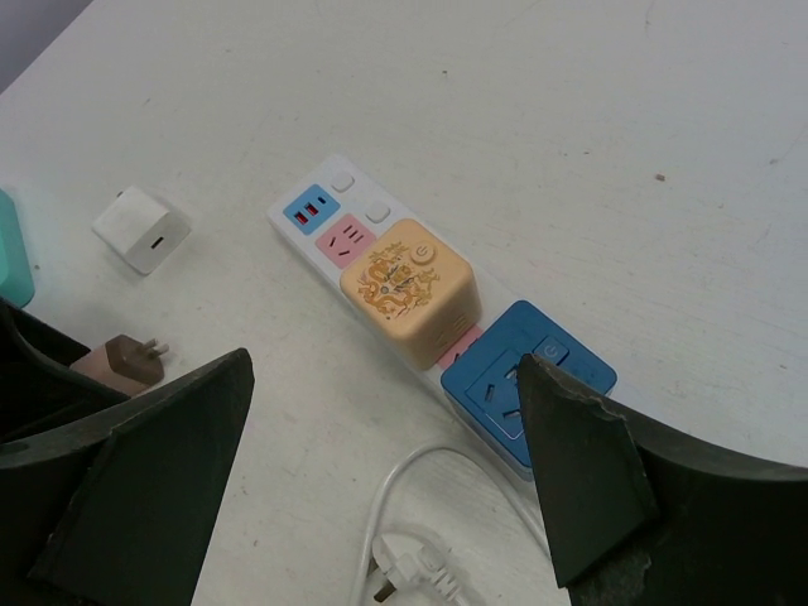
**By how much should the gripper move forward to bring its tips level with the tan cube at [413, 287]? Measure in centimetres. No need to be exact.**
approx. 9 centimetres

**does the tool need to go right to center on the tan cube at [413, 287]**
yes

